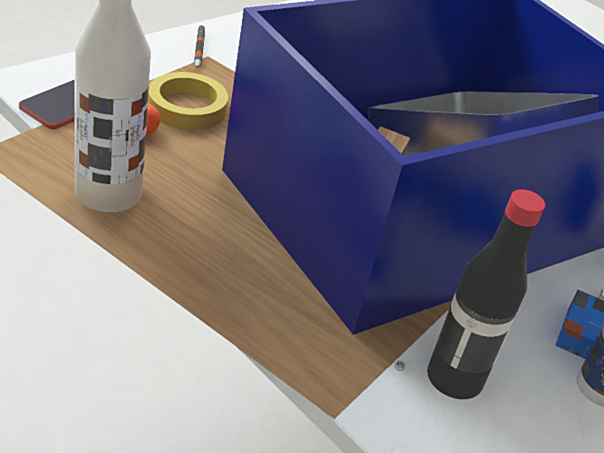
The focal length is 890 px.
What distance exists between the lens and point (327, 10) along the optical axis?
1.016 metres

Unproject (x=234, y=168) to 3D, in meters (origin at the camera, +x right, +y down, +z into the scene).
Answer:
(-0.082, -0.070, 1.074)

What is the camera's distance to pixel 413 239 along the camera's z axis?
869 millimetres

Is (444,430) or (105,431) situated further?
(105,431)

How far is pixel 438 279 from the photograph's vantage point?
942 mm

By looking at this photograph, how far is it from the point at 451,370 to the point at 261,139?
1.103 ft

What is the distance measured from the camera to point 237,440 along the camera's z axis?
1.659m

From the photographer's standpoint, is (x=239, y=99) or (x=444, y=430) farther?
(x=239, y=99)

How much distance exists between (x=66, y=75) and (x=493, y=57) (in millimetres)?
580

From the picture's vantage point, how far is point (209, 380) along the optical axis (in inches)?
69.22

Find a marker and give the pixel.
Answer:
[199,46]

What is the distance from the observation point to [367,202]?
845 mm

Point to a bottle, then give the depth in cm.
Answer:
(485, 303), 79.6 cm

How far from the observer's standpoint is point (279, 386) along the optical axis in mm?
885

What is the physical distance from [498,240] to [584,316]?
244mm

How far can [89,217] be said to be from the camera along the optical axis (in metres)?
0.995

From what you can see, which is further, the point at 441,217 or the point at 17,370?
the point at 17,370

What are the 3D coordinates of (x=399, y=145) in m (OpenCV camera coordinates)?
(0.112, -0.093, 1.015)

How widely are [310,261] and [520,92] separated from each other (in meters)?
0.415
